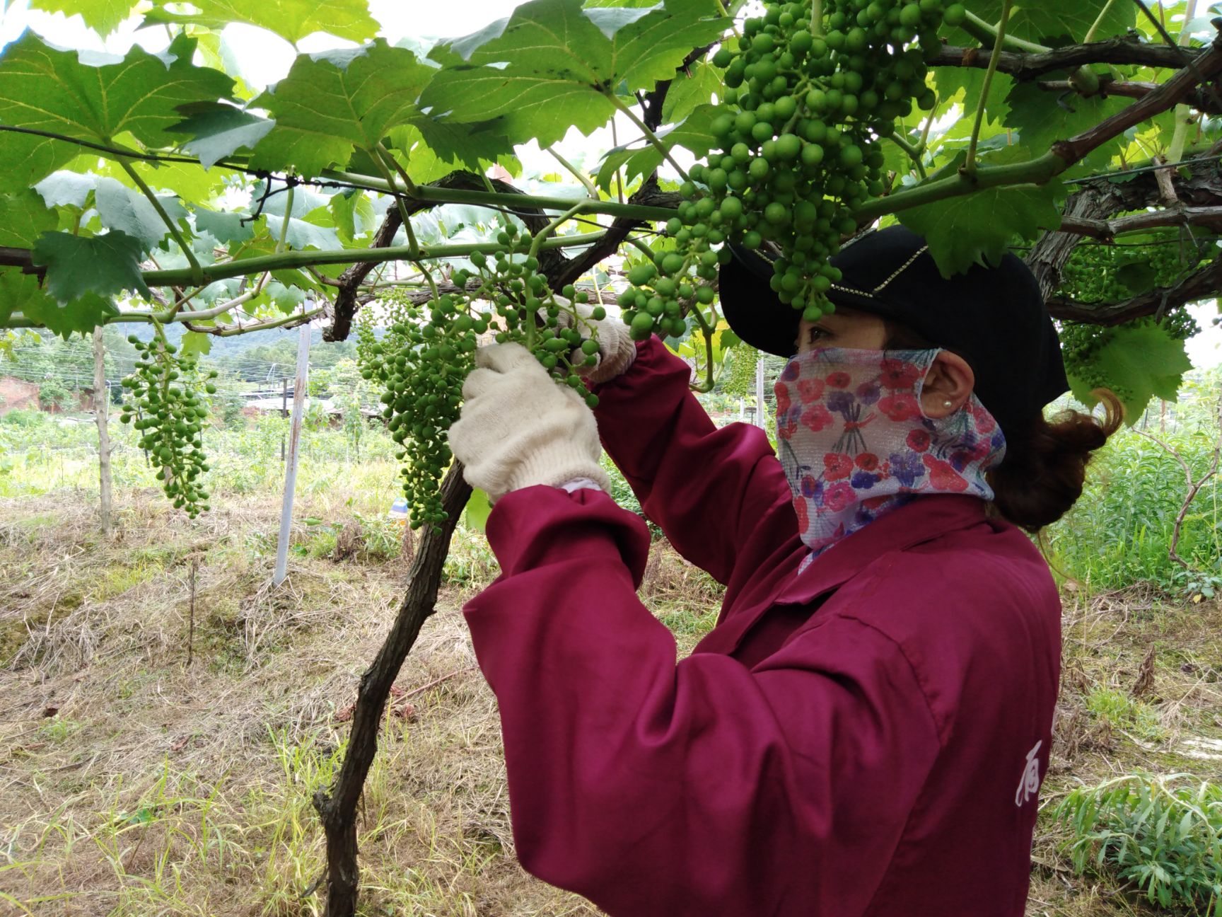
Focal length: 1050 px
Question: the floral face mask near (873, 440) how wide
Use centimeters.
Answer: approx. 16.7 centimeters

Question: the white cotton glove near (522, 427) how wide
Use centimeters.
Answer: approx. 11.9 centimeters

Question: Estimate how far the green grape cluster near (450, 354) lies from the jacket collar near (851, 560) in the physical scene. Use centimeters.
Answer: approx. 31.1 centimeters

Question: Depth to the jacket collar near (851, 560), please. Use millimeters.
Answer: approx. 738 millimeters

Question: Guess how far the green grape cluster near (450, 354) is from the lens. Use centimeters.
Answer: approx. 70.0 centimeters

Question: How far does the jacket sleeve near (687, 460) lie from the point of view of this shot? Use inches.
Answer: approx. 40.7 inches

